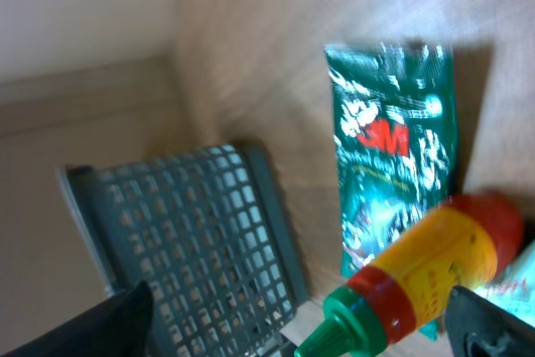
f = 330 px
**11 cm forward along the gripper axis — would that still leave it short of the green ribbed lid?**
no

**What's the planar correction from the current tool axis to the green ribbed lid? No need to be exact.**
right 3 cm, down 7 cm

